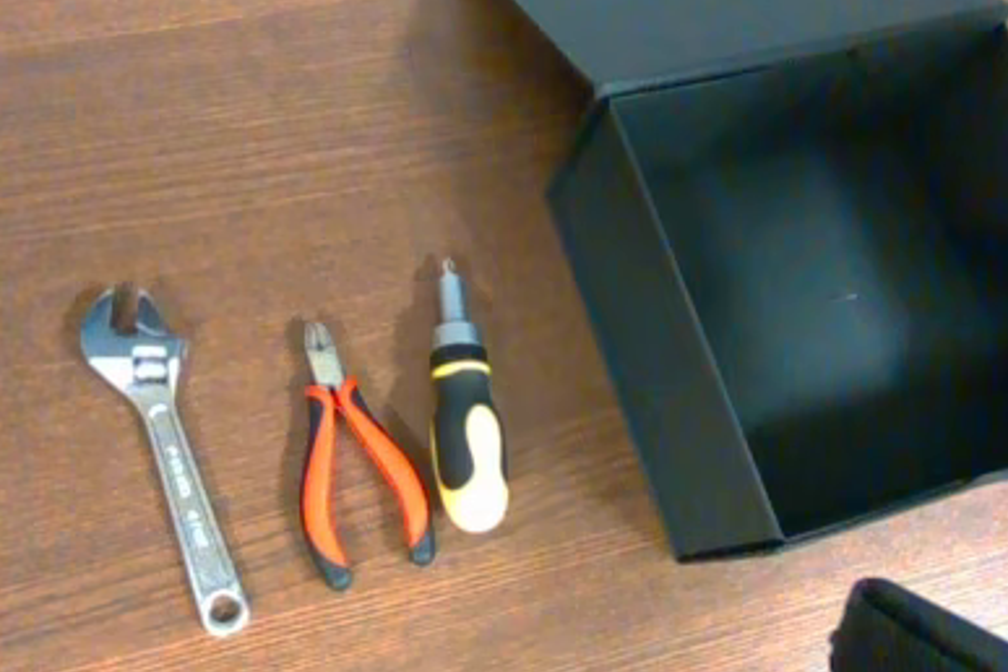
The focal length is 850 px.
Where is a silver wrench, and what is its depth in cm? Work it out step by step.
Pixel: (134, 358)
Endpoints: (109, 290), (249, 610)
Apparent span = √((249 − 109)² + (610 − 290)²) = 349 px
Physical span ≈ 14.6 cm
Distance = focal length × physical span ÷ apparent span = 850 × 14.6 ÷ 349 = 35.6 cm
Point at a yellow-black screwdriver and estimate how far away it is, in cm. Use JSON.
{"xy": [470, 449], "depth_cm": 33.6}
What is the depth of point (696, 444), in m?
0.323
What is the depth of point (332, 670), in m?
0.333
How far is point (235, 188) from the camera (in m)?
0.392
